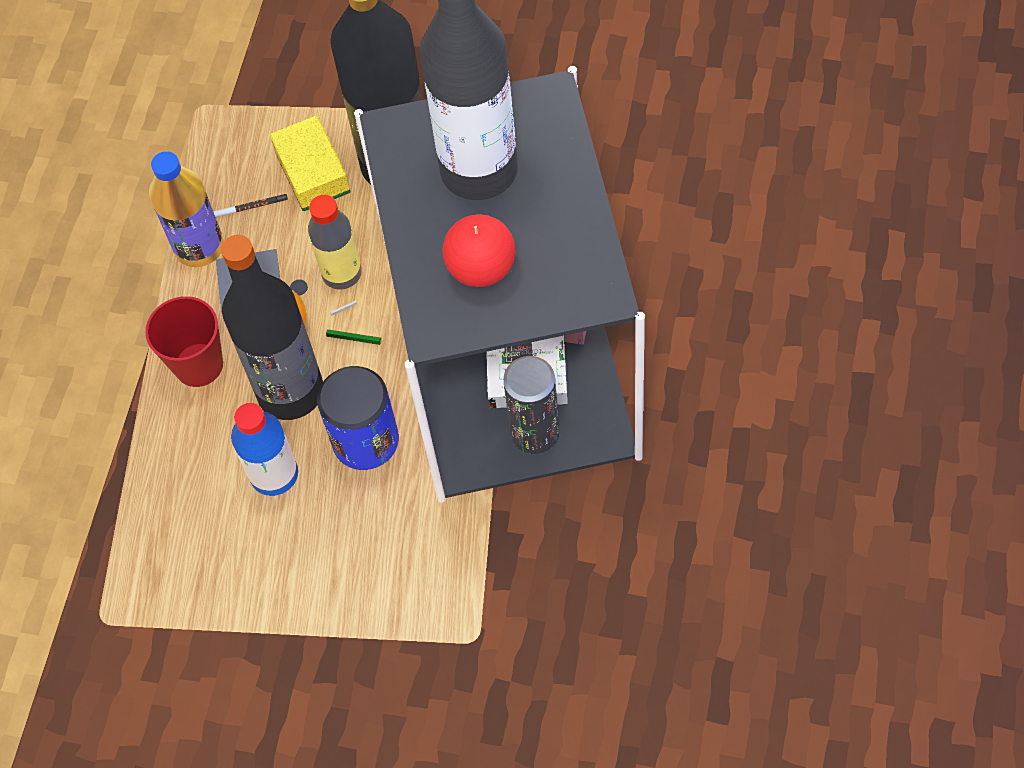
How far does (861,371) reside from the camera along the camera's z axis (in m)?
1.93

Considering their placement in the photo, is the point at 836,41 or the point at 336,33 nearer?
the point at 336,33

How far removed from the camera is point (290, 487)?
190.5cm

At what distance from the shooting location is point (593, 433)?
1907 mm

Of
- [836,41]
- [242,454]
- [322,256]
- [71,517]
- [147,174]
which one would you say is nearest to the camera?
[242,454]

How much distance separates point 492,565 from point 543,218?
39.3 centimetres

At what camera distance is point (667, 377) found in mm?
1941

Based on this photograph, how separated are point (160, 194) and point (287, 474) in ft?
1.12

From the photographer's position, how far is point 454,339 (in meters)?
1.62

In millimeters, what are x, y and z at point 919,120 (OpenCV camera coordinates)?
(481, -311, 2076)

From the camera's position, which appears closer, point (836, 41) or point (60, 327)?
point (836, 41)

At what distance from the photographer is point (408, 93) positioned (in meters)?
1.93

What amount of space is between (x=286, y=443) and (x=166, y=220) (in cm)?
30.6

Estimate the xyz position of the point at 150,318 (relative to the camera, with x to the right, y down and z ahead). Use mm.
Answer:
(-393, -71, 1914)

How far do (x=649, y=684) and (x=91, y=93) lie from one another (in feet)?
5.78

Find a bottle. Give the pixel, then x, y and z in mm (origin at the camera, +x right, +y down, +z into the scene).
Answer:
(333,243), at (-196, -154, 1931)

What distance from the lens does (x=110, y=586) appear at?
6.123 ft

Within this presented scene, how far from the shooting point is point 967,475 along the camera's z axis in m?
1.87
